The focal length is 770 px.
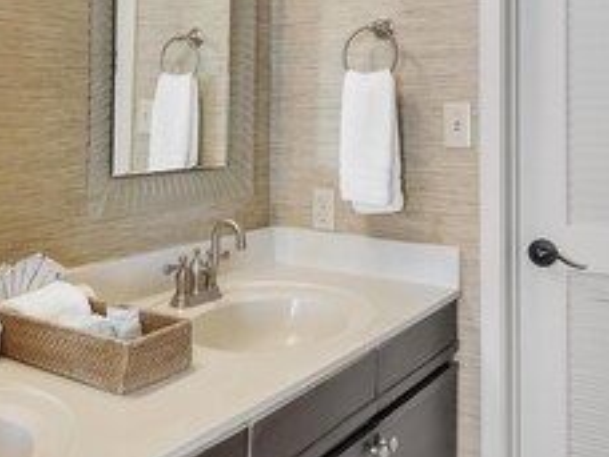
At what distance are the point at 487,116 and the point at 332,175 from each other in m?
0.46

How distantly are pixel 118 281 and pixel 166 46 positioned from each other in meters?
0.57

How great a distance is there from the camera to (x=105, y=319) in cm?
131

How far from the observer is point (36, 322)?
49.3 inches

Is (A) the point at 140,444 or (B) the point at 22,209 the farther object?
(B) the point at 22,209

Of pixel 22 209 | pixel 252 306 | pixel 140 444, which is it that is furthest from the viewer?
pixel 252 306

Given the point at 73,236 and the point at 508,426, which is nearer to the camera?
the point at 73,236

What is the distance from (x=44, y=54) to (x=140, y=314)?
568 mm

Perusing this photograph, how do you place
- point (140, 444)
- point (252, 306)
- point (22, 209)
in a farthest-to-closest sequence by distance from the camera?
point (252, 306) → point (22, 209) → point (140, 444)

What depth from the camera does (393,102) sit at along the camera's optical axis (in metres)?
1.93

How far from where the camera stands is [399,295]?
6.12 ft

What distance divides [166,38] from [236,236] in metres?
0.53

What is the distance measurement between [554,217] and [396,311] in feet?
1.64

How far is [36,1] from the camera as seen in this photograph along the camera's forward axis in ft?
4.73

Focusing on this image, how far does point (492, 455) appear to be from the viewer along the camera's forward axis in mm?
1962

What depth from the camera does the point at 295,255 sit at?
2.20m

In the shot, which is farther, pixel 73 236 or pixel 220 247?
pixel 220 247

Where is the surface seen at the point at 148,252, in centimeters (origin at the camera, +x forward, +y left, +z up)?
(179, 37, -5)

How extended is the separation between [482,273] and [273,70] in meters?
0.81

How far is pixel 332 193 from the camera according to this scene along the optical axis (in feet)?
7.02

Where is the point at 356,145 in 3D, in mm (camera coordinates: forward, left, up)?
(1945, -123, 214)

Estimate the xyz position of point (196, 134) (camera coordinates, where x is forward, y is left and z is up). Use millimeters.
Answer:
(1913, 281, 241)

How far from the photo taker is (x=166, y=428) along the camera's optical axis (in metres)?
1.05
